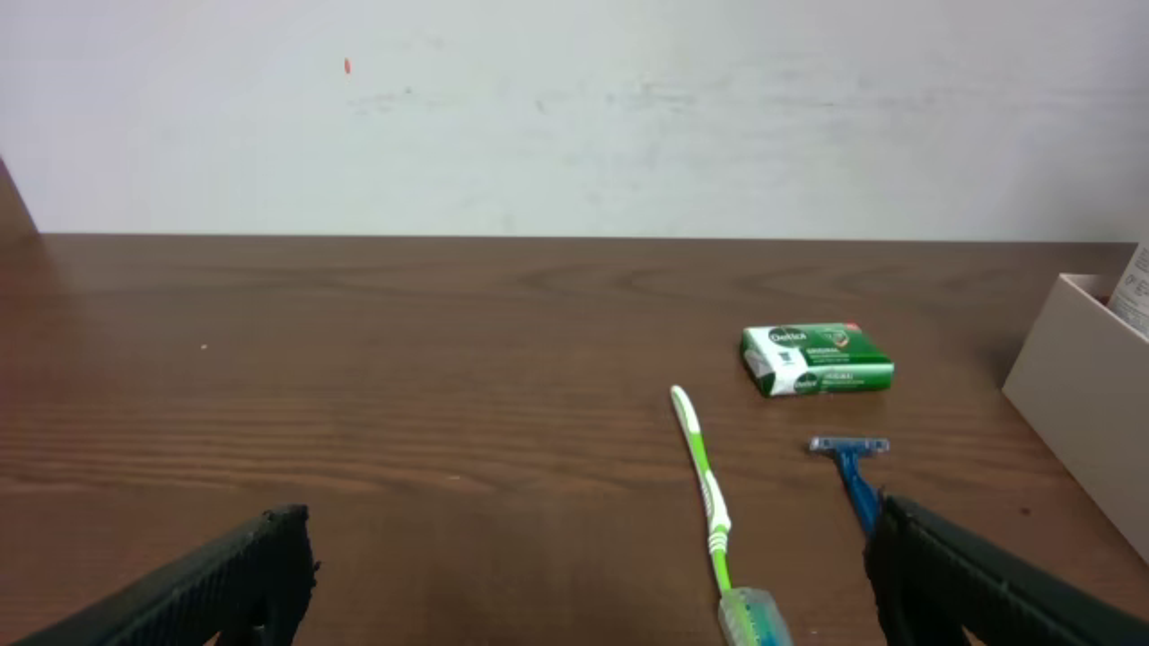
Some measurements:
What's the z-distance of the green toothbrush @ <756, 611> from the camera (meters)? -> 0.249 m.
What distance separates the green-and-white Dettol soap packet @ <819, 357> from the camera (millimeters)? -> 385 mm.
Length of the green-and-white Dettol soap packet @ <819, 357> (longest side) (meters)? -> 0.093 m.
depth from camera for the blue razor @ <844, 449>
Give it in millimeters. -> 339 mm.
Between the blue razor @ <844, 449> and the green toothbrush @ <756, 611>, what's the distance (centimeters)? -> 12.9 cm.
